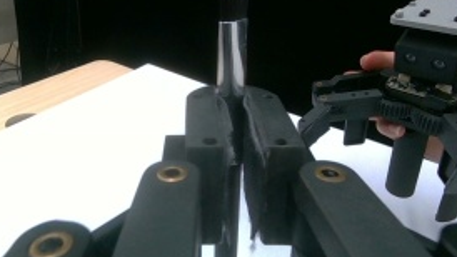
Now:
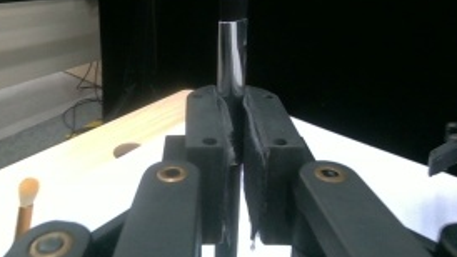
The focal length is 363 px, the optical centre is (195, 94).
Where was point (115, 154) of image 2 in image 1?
[6, 124]
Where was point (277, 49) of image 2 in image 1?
[204, 25]
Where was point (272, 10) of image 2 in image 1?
out of view
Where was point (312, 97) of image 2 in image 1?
hidden
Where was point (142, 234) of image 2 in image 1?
on the gripper
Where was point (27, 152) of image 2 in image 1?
out of view
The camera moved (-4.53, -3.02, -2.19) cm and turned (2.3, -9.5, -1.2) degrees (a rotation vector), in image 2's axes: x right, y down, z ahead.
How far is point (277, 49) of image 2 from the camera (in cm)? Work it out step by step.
In image 1: (204, 25)
Lens distortion: small
With the camera's turn undone = (204, 25) rotated by (-2.3, 9.5, 1.2) degrees = (266, 40)
Disparity in x = 266 - 277 = -11 px
Pixels from centre = 266 - 195 = 71 px
Depth = (focal length * move right - pixels from centre * move ahead) / disparity = (363 * (-4.53) - 71 * (-2.19)) / (-11) = (-1644.39 - (-155.49)) / (-11) = -1488.9 / (-11) = 135.4 cm
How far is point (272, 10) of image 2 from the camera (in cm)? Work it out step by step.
In image 1: out of view, so can't triangulate
Estimated depth: about 131.9 cm
